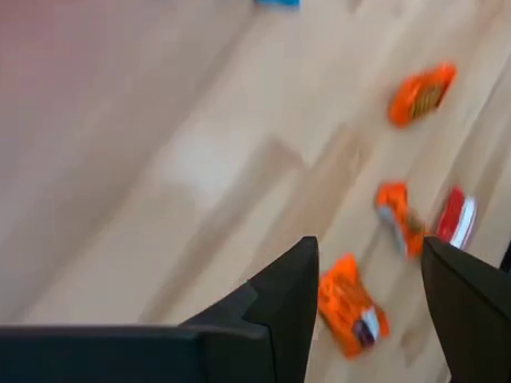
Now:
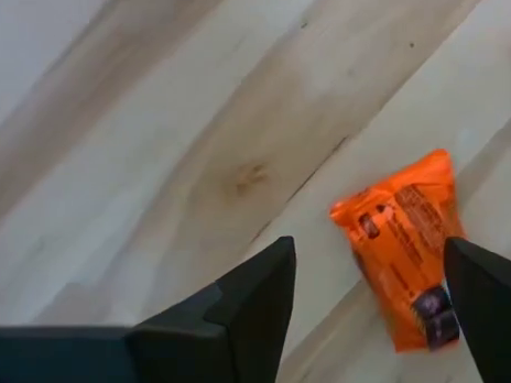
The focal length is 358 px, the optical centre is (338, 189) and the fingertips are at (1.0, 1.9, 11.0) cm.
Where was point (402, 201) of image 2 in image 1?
[336, 282]
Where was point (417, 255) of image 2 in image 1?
[348, 306]
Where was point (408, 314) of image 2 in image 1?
[350, 335]
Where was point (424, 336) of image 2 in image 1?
[359, 345]
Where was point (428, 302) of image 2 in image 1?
[358, 326]
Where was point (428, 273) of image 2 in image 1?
[354, 313]
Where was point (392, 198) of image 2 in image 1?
[332, 282]
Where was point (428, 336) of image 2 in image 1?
[361, 344]
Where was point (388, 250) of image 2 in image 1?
[335, 306]
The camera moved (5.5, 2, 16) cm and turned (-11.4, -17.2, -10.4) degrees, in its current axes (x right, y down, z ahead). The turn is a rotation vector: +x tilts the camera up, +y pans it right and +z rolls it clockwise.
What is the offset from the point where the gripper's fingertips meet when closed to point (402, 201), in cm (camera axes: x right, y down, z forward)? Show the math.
Same point in image 1: (336, 282)
Lens distortion: small
With the camera's turn undone = (336, 282) rotated by (11.4, 17.2, 10.4) degrees = (434, 219)
Disparity in x = 434 − 402 = 32 px
Pixels from centre = 434 − 338 = 96 px
Depth = (focal length × move right − pixels from centre × move ahead) ÷ disparity = (358 × 5.5 − 96 × 16) ÷ 32 = (1969 − 1536) ÷ 32 = 433 ÷ 32 = 13.5 cm
Right of the camera = (x − centre x) × depth ÷ focal length = (402 − 338) × 13.5 ÷ 358 = 2.4 cm
Down from the camera = (y − centre y) × depth ÷ focal length = (201 − 189) × 13.5 ÷ 358 = 0.5 cm
From the fingertips = (right, down, depth) − fingertips = (2.4, 0.5, 13.5) − (1.0, 1.9, 11.0) = (1.4, -1.4, 2.5) cm
Between the fingers? no
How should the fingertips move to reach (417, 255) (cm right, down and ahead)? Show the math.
Same point in image 1: (348, 306)
Lens distortion: small
With the camera's turn undone = (348, 306) rotated by (11.4, 17.2, 10.4) degrees = (441, 244)
Disparity in x = 441 − 417 = 24 px
Pixels from centre = 441 − 338 = 103 px
Depth = (focal length × move right − pixels from centre × move ahead) ÷ disparity = (358 × 5.5 − 103 × 16) ÷ 24 = (1969 − 1648) ÷ 24 = 321 ÷ 24 = 13.4 cm
Right of the camera = (x − centre x) × depth ÷ focal length = (417 − 338) × 13.4 ÷ 358 = 3.0 cm
Down from the camera = (y − centre y) × depth ÷ focal length = (255 − 189) × 13.4 ÷ 358 = 2.5 cm
From the fingertips = (right, down, depth) − fingertips = (3.0, 2.5, 13.4) − (1.0, 1.9, 11.0) = (2.0, 0.6, 2.4) cm
Between the fingers? no
